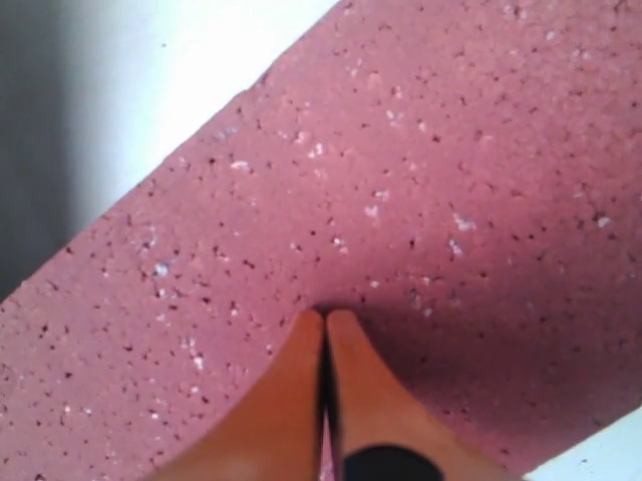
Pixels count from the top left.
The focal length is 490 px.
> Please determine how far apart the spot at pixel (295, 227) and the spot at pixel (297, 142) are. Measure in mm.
approximately 21 millimeters
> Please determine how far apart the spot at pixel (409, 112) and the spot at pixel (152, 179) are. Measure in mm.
approximately 65 millimeters
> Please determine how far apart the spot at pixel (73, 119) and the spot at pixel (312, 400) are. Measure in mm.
approximately 143 millimeters
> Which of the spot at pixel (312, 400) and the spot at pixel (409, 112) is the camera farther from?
the spot at pixel (409, 112)
